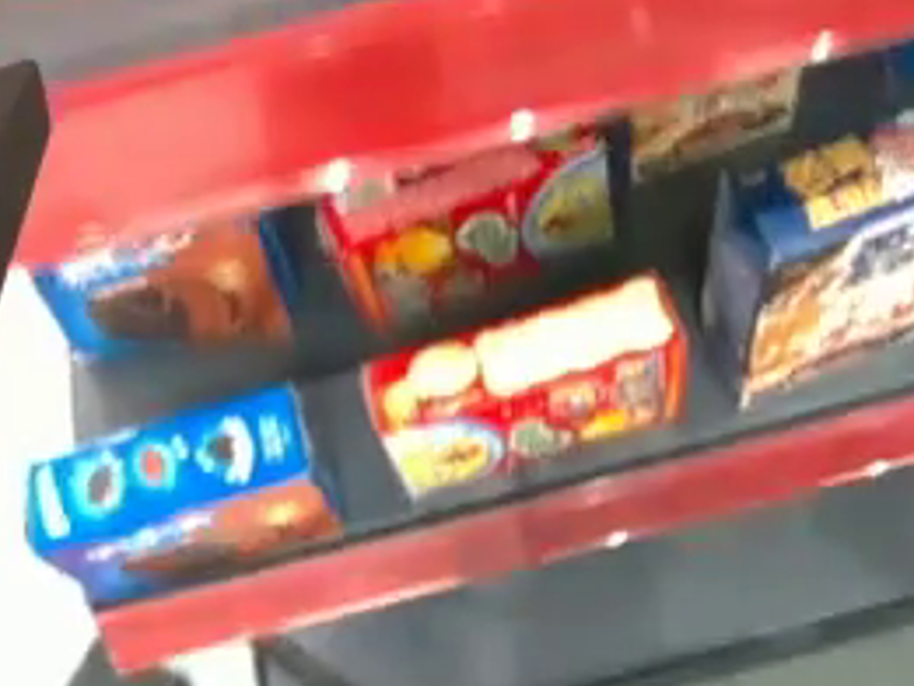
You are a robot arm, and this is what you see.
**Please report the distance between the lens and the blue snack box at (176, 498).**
51.7 cm

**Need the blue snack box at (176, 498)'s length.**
13.3 cm

